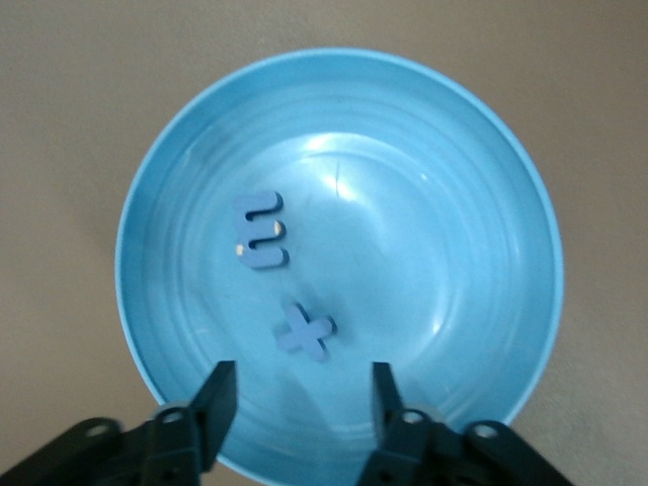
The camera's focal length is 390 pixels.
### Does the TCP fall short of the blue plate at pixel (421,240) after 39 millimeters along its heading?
No

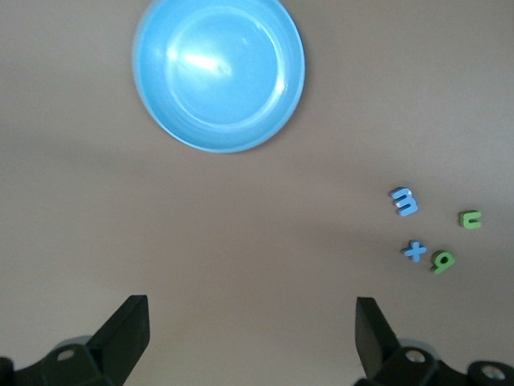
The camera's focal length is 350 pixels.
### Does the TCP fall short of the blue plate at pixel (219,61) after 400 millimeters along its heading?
No

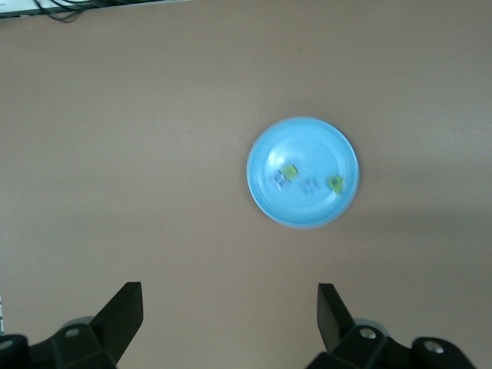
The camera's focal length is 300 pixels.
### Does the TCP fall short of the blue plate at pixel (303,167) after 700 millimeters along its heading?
No

